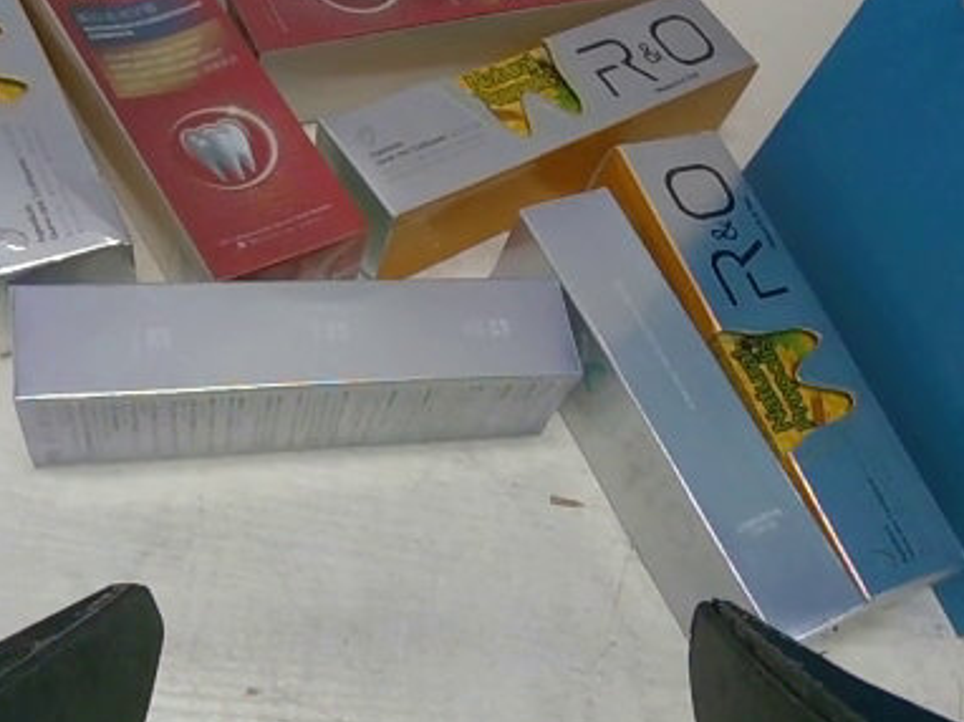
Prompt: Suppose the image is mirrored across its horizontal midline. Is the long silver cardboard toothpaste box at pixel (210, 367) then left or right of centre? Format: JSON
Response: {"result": "left"}

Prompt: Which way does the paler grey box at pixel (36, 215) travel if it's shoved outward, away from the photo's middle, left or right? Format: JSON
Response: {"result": "left"}

